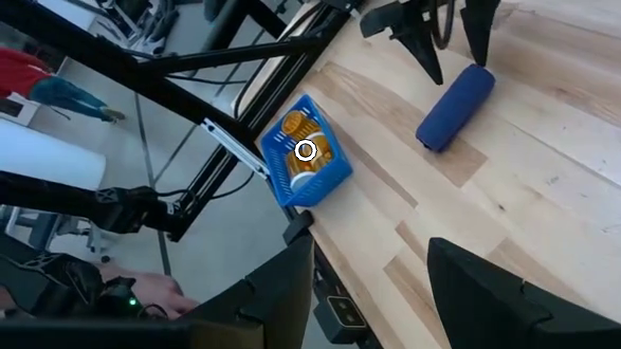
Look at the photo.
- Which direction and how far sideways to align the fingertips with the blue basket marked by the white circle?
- Laterally, the blue basket marked by the white circle lies away from the gripper tips by 6.3 cm to the left.
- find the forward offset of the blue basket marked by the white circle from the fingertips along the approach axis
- Moving straight along its axis, the tool tip reaches the level of the blue basket marked by the white circle after 41.6 cm.
